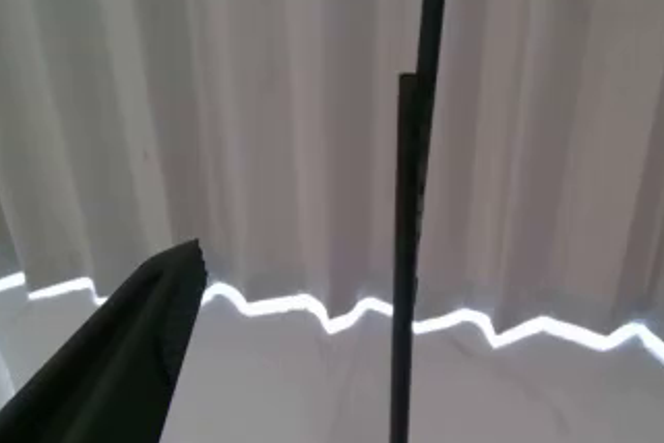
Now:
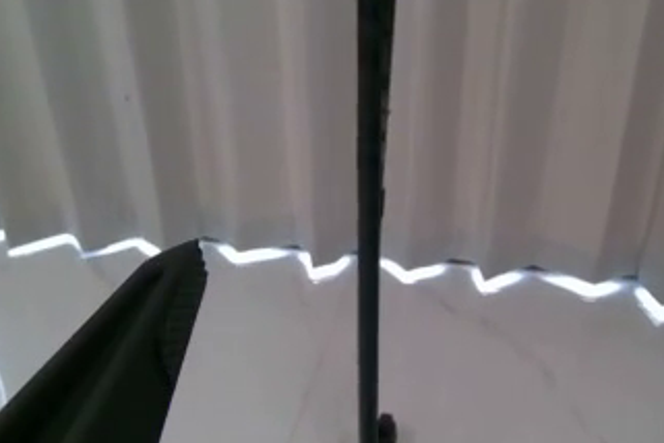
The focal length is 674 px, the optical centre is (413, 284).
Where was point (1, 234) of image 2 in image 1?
[21, 278]
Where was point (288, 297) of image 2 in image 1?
[304, 347]
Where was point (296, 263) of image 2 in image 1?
[310, 315]
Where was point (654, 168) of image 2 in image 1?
[663, 219]
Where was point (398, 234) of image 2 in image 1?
hidden
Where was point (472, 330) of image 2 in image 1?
[487, 376]
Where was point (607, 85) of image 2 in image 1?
[619, 142]
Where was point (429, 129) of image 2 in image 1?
[445, 181]
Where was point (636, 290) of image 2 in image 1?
[648, 340]
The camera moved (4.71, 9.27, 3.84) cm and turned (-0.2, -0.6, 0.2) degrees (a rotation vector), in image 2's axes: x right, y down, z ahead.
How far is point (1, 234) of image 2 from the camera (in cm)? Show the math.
In image 1: (21, 278)
Lens distortion: too large to triangulate
Depth by eye: about 150.4 cm
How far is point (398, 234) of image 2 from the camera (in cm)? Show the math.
In image 1: hidden, so can't triangulate
Depth by eye: about 143.9 cm
